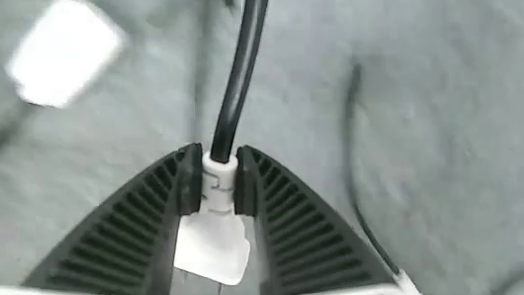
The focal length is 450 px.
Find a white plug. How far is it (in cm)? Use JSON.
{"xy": [73, 42], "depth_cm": 23.8}
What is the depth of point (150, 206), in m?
0.10
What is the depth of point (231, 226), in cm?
13.5
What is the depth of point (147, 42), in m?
0.24
